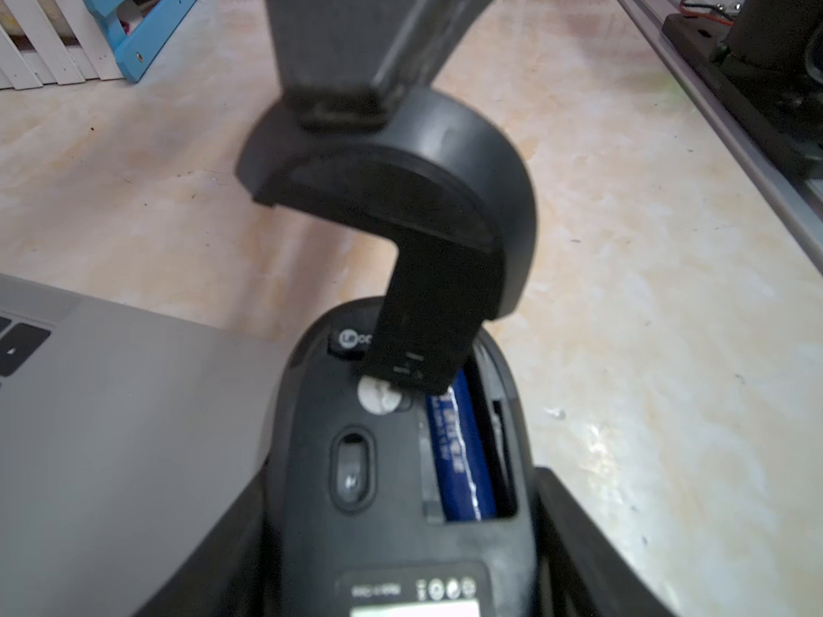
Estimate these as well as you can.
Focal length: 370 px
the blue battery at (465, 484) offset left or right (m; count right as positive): 0.013
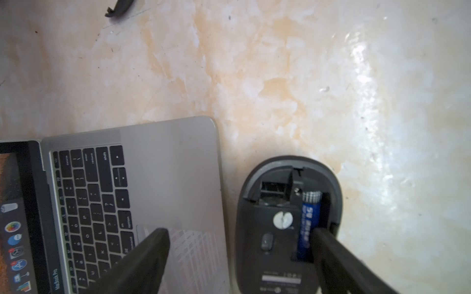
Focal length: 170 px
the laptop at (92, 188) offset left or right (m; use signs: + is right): -0.144
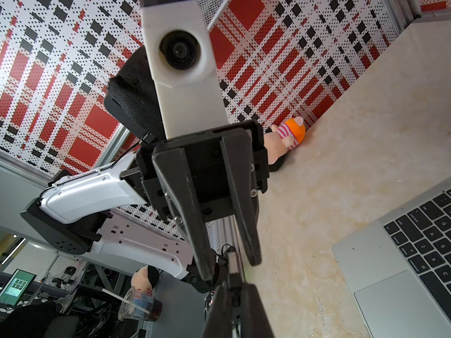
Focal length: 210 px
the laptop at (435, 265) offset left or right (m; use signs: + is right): 0.261
